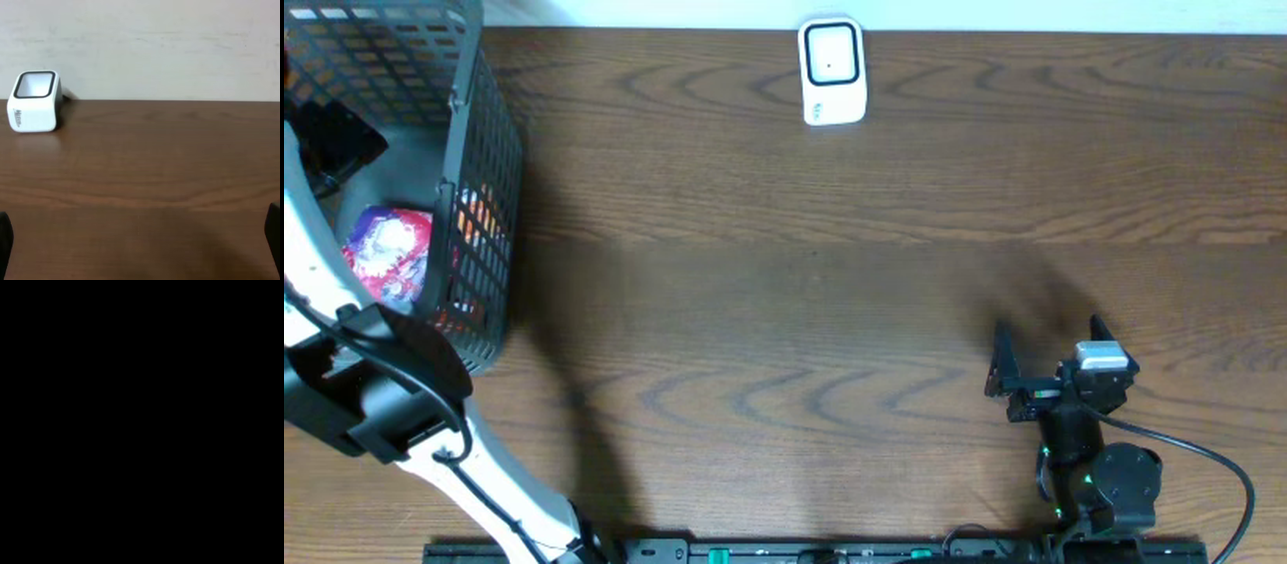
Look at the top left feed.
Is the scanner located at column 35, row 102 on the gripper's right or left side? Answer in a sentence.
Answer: Aligning the TCP with the scanner located at column 35, row 102 requires a shift to the left.
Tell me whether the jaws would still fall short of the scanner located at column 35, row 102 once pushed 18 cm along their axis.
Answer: yes
